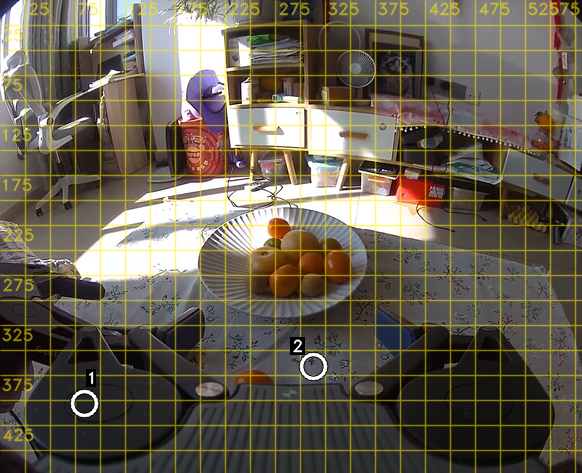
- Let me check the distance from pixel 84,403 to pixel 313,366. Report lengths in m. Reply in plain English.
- A straight line from pixel 84,403 to pixel 313,366 would be 0.233 metres long.
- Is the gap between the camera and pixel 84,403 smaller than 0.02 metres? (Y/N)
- N
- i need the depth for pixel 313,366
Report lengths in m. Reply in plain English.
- The distance between the camera and pixel 313,366 comes out to 0.245 metres.
